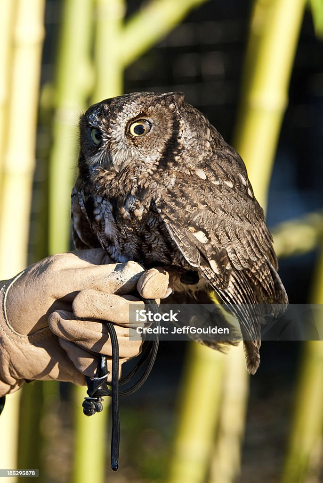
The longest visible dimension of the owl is 8.5 inches.
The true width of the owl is 4.5 inches.
